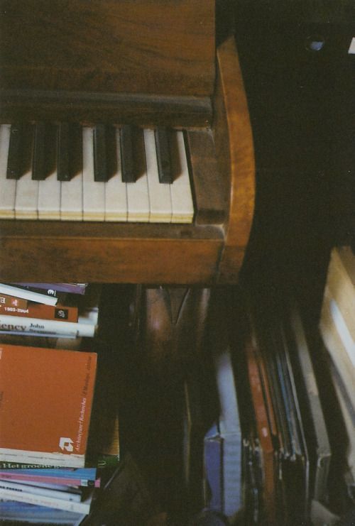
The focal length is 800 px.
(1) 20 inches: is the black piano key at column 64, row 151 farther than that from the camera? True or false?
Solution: true
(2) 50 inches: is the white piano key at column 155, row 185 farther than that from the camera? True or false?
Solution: false
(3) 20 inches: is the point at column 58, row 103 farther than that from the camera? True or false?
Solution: true
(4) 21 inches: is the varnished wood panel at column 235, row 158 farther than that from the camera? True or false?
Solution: true
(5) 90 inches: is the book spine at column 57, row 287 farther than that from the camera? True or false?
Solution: false
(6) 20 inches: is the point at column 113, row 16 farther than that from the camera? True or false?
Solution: true
